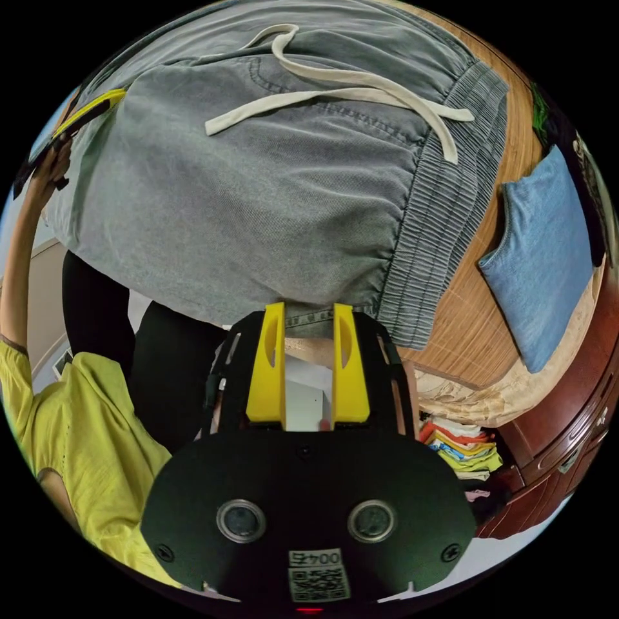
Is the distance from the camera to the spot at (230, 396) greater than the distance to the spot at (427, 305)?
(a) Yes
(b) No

(b) No

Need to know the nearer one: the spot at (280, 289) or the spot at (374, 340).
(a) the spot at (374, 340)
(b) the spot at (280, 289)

(a) the spot at (374, 340)

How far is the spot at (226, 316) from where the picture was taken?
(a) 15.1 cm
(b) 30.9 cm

(a) 15.1 cm

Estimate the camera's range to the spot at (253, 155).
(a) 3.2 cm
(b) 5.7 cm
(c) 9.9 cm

(c) 9.9 cm

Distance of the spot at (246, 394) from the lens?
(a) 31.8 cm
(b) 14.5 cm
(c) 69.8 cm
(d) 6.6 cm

(d) 6.6 cm

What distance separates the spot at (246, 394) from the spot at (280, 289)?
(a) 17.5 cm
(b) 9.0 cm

(b) 9.0 cm

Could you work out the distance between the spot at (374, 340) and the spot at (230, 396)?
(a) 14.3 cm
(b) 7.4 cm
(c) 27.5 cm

(b) 7.4 cm

